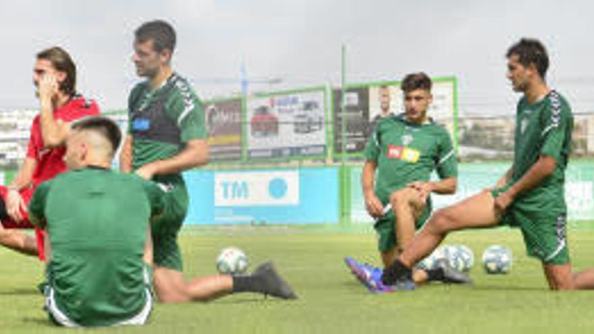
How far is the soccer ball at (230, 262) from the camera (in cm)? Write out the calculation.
Endpoints: (216, 260), (248, 260)
Physical span ≈ 34.2 cm
Apparent span = 248 - 216 = 32 px
Focal length ≈ 1140 px
Distance from the camera = focal length · physical span / apparent span = 1140 · 34.2 / 32 = 1218.4 cm
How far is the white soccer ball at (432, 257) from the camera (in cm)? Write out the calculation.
Endpoints: (416, 267), (444, 246)
Physical span ≈ 33.0 cm
Apparent span = √((444 - 416)² + (267 - 246)²) = 35 px
Distance from the camera = focal length · physical span / apparent span = 1140 · 33.0 / 35 = 1074.9 cm
